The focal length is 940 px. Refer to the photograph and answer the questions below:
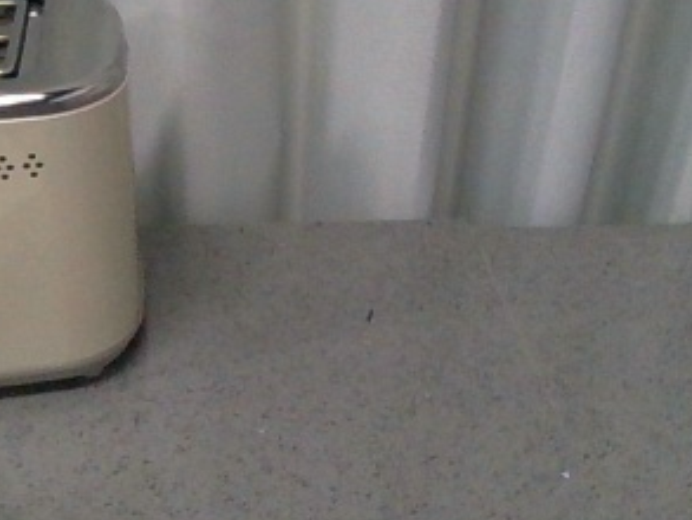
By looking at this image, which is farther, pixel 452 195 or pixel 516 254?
pixel 452 195

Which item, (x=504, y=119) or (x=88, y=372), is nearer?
(x=88, y=372)

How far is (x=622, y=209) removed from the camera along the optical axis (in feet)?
2.438

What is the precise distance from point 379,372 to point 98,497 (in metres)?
0.175

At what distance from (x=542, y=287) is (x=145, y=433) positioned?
0.915ft

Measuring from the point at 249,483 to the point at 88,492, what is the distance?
0.078 m

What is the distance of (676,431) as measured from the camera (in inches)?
20.62

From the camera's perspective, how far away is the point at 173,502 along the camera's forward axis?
17.85 inches

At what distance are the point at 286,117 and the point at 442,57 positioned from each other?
125mm

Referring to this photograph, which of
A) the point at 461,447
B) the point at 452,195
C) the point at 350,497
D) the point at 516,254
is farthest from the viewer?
the point at 452,195

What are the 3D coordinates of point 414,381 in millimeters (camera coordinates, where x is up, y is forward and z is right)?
(-67, 540, 37)

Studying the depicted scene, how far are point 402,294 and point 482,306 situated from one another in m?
0.050

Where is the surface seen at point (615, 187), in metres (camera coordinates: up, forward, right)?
(0.055, 0.733, 0.199)

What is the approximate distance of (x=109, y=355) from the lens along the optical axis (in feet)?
1.667

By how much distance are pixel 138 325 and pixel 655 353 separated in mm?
300

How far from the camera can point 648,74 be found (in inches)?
26.95

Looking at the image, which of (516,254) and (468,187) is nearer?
(516,254)

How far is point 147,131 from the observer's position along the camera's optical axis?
25.74 inches

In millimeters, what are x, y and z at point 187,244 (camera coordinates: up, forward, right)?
(11, 643, -109)

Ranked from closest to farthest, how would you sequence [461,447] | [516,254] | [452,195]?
[461,447]
[516,254]
[452,195]

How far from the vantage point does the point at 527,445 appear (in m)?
0.507

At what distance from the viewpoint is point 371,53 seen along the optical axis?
2.076 feet

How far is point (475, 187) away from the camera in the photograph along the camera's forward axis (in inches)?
28.57
